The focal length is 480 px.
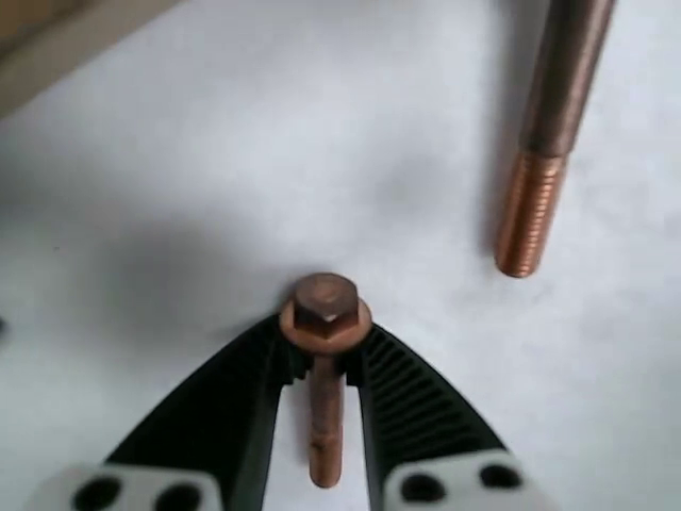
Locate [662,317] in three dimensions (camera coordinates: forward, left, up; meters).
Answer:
(0.133, -0.088, -0.017)

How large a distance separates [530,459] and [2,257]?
16.5cm

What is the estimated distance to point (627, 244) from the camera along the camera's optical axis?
0.396ft

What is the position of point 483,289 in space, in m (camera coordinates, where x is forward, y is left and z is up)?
(0.126, -0.037, -0.009)

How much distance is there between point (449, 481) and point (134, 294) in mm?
87

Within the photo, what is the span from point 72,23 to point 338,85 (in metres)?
0.05

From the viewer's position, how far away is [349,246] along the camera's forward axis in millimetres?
119

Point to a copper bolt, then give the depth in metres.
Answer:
(325, 317), 0.111 metres

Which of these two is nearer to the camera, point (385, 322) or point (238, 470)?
point (238, 470)

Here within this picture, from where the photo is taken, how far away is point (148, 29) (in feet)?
0.30

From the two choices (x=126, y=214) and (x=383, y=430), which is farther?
(x=126, y=214)

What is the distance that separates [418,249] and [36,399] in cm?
11.6

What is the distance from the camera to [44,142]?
0.10 meters

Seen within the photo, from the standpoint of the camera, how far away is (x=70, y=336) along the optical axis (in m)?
0.13

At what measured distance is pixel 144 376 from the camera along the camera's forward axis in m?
0.14

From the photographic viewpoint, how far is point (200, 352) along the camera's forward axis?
0.435 feet

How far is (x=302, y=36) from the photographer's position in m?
0.10
